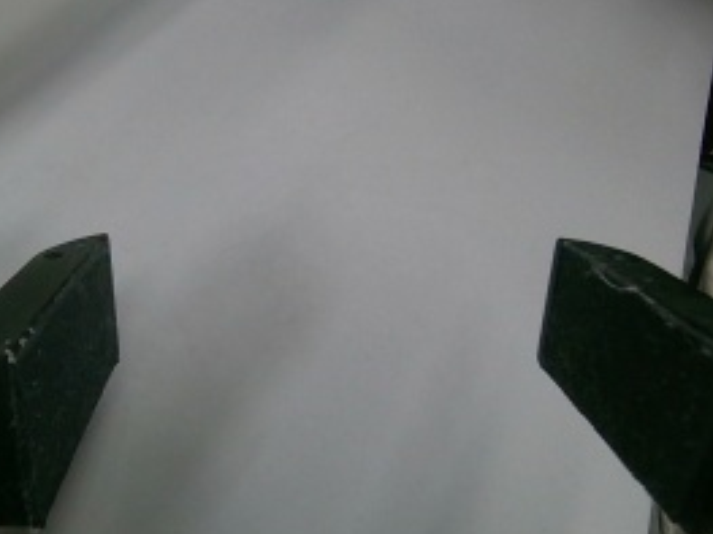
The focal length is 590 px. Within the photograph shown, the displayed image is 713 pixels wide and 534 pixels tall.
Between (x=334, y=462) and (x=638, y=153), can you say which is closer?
(x=334, y=462)

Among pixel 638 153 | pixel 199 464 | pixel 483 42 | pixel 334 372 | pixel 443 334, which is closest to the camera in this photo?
pixel 199 464

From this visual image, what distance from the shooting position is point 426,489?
13.6cm

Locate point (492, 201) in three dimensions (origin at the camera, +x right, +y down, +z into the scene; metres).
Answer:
(0.040, -0.020, 0.186)

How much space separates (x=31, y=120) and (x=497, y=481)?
0.135m

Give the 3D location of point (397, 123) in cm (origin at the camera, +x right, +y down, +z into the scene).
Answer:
(1.1, -4.2, 17.7)

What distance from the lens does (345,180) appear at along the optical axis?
15.8 centimetres

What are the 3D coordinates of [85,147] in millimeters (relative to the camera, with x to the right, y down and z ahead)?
(-60, -26, 122)

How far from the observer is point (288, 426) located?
12.3cm

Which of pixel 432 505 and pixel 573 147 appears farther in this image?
pixel 573 147

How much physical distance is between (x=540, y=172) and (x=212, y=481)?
14.7 cm

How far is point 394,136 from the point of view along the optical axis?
0.572ft

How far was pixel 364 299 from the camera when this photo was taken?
0.147m

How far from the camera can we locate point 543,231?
7.61 inches

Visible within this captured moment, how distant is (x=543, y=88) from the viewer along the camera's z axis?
22.5 cm

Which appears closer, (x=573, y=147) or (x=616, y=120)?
(x=573, y=147)

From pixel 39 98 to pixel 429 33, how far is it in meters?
0.131

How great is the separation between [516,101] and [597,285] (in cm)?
14.0

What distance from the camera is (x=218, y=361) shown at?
12.0 centimetres

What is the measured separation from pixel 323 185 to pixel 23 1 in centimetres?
8.5

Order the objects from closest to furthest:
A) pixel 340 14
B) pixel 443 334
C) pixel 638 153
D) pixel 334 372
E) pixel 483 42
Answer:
pixel 334 372, pixel 443 334, pixel 340 14, pixel 483 42, pixel 638 153

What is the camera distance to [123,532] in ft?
0.326

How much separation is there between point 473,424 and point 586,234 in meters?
0.087
